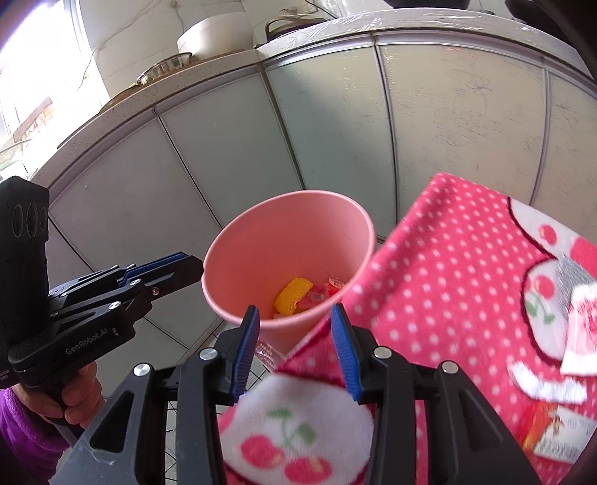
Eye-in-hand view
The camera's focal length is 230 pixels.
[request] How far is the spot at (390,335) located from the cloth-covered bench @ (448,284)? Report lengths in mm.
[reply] ~73 millimeters
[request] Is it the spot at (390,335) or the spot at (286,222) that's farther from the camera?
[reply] the spot at (286,222)
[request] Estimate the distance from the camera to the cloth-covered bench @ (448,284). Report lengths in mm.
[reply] ~173 millimeters
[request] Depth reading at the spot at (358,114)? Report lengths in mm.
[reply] ~502 millimeters
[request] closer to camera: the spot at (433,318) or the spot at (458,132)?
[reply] the spot at (433,318)
